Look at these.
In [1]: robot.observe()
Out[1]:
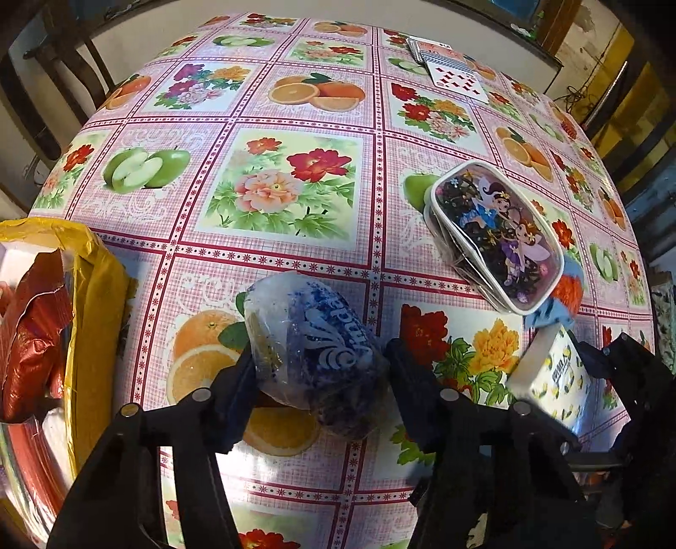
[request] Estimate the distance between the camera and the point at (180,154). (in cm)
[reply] About 16.3 cm from the camera.
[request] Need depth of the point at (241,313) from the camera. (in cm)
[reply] 13.0 cm, roughly.
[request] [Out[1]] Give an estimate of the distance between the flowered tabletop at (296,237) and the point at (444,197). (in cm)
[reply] approx 8.9 cm
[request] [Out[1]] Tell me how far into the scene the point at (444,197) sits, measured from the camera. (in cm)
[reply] Maybe 13.3 cm.
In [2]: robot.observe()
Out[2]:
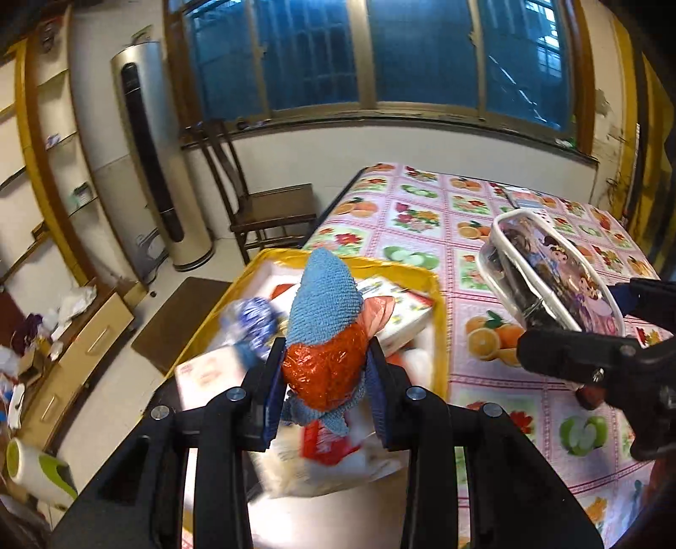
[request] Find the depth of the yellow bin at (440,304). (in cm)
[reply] Close to 24.6 cm.
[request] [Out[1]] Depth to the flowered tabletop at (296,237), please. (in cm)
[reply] Maybe 14.6 cm.
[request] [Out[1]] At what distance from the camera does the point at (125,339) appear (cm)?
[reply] Close to 11.7 cm.
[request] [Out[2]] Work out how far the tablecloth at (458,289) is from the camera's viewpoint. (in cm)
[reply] The camera is 31.6 cm from the tablecloth at (458,289).
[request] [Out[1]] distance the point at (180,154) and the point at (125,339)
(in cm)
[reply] Roughly 14.0 cm.
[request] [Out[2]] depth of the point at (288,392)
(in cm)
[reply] Somewhere near 9.7 cm.
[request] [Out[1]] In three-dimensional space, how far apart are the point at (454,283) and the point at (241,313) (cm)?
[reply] roughly 12.3 cm
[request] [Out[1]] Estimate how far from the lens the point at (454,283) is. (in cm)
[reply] The camera is 14.3 cm from the point at (454,283).
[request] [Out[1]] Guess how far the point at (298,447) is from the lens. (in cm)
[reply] It's about 10.9 cm away.
